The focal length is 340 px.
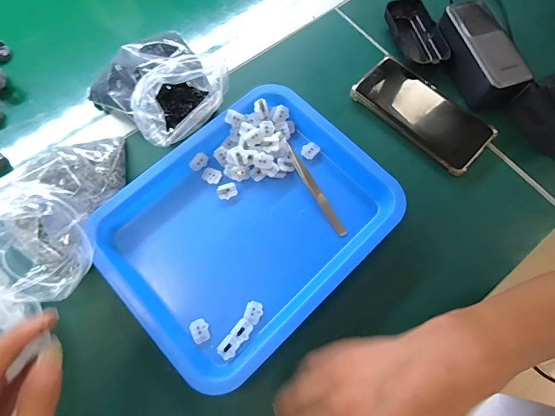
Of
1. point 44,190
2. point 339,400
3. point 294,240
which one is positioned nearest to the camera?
point 339,400

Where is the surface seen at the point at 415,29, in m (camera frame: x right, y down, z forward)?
(0.188, -0.244, 0.460)

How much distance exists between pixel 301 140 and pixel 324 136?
1.28 inches

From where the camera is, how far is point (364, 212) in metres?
0.38

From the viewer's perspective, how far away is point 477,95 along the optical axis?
1.334 ft

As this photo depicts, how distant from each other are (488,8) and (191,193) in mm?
420

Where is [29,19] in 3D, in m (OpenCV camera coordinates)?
(-0.444, -0.338, 0.604)

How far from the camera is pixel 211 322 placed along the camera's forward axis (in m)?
0.34

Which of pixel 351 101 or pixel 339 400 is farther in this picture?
pixel 351 101

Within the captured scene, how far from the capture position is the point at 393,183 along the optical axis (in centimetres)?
36.3

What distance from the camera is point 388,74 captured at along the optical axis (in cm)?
42.2

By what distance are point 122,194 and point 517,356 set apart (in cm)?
37.2

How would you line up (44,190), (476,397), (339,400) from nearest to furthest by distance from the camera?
1. (476,397)
2. (339,400)
3. (44,190)

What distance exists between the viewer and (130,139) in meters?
0.41

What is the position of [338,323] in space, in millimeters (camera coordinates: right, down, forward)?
(65, 123, 360)

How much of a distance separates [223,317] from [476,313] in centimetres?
22.7

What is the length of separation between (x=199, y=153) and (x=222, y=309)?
6.86 inches

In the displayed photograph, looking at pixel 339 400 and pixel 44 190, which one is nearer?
pixel 339 400

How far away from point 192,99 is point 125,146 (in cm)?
9.9

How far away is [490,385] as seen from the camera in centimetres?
20.7

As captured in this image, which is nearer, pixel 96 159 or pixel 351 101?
pixel 96 159

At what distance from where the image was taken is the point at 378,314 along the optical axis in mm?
350

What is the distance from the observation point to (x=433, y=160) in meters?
0.40
